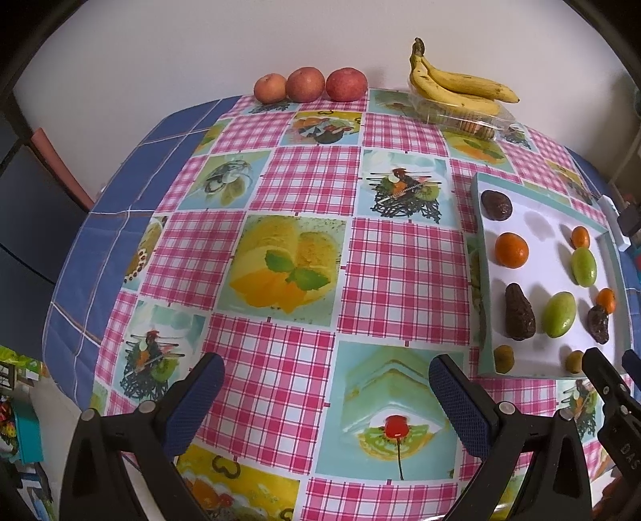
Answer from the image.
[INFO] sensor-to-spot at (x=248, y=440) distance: 17 cm
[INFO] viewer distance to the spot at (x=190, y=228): 27 cm
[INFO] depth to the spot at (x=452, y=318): 20 cm
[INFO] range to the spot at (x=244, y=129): 35 cm
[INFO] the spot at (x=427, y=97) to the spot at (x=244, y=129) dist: 31 cm
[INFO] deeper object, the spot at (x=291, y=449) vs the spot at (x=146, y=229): the spot at (x=146, y=229)
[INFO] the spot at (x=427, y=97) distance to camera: 27 cm
